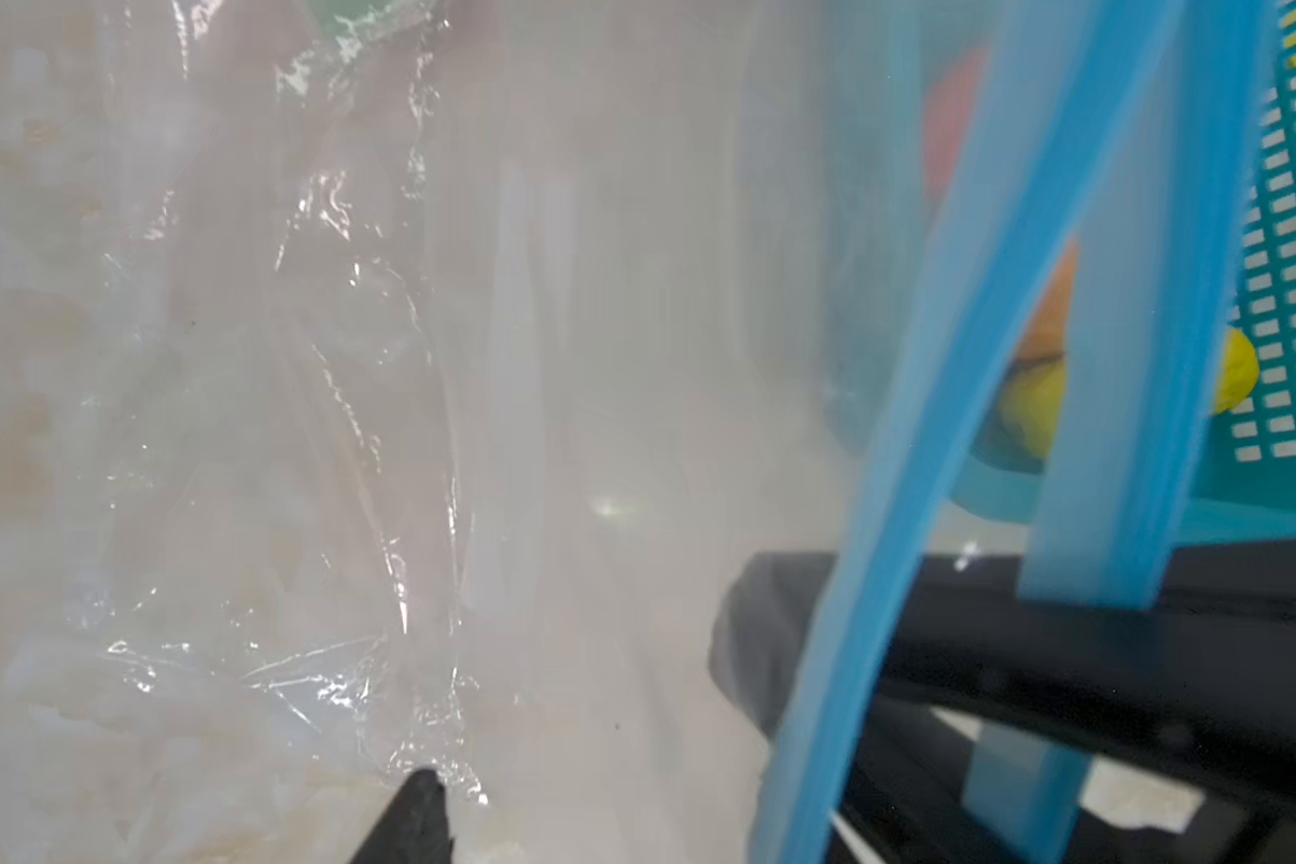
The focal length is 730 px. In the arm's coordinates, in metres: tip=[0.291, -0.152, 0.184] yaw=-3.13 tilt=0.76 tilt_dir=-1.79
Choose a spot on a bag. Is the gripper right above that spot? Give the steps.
Bag: at (364, 333)
Where the gripper would land: (503, 684)
Offset right in the image ≈ -0.057 m
Offset up in the image ≈ 0.119 m
Image right, in the arm's axes = (cos(yaw), sin(yaw)) = (cos(-3.13), sin(-3.13)) = (-1.000, -0.012)
Image up, in the arm's axes = (-sin(yaw), cos(yaw)) = (0.012, -1.000)
Move = offset right × image right + offset up × image up = -0.057 × (-1.000, -0.012) + 0.119 × (0.012, -1.000) = (0.058, -0.118) m
New position = tip + move = (0.291, -0.152) + (0.058, -0.118) = (0.349, -0.270) m
Length of the move = √(0.058² + (-0.118)²) = 0.131 m
Lined up (within 0.02 m)? 0.131 ≥ 0.02, so no
